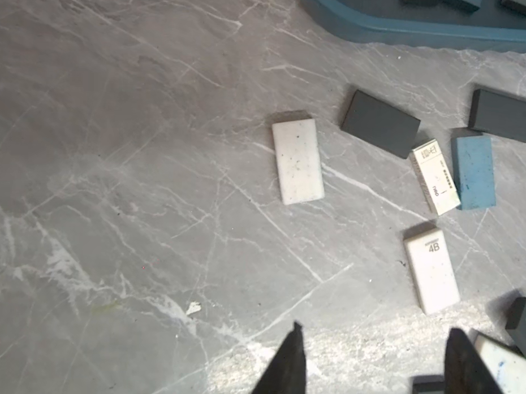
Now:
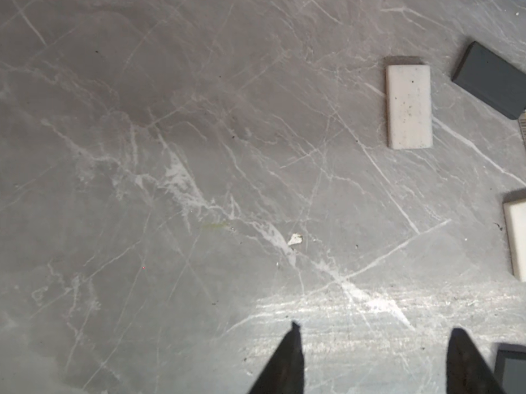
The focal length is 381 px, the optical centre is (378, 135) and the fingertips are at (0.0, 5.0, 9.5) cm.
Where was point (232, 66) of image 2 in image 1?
[111, 143]
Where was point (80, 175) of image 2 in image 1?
out of view
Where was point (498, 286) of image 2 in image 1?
[407, 322]
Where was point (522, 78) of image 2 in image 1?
[407, 119]
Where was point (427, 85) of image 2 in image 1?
[313, 138]
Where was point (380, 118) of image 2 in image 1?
[272, 174]
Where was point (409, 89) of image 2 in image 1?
[295, 144]
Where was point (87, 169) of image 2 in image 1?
out of view
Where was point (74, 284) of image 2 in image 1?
out of view
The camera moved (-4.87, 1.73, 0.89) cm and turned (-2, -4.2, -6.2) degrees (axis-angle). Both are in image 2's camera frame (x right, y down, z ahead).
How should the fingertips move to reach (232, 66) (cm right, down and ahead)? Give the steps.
Match in image 1: (111, 143)
Lens distortion: small
Without the rotation = (111, 143) rotated by (2, 4.2, 6.2) degrees = (152, 104)
Shift in x = 152 - 232 = -80 px
Pixels from centre = 152 - 378 = -226 px
Depth = (focal length * move right - pixels from centre * move ahead) / shift = (381 * (-4.87) - (-226) * 0.89) / (-80) = (-1855.47 - (-201.14)) / (-80) = -1654.33 / (-80) = 20.7 cm
Right of the camera ≈ -8.0 cm
Down from the camera ≈ -3.5 cm
Offset = (right, down, depth) - fingertips = (-8.0, -3.5, 20.7) - (0.0, 5.0, 9.5) = (-8.0, -8.5, 11.2) cm
Would closing now pinch that exact spot? no
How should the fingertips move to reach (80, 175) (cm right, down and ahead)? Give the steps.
Match in image 1: out of view, so can't triangulate
Estimated depth ≈ 19.4 cm
Right of the camera = (x - centre x) * depth / focal length = (80 - 378) * 19.4 / 381 = -15.2 cm
Down from the camera = (y - centre y) * depth / focal length = (175 - 135) * 19.4 / 381 = 2.0 cm
Offset = (right, down, depth) - fingertips = (-15.2, 2.0, 19.4) - (0.0, 5.0, 9.5) = (-15.2, -3.0, 9.9) cm
Would closing now pinch that exact spot? no
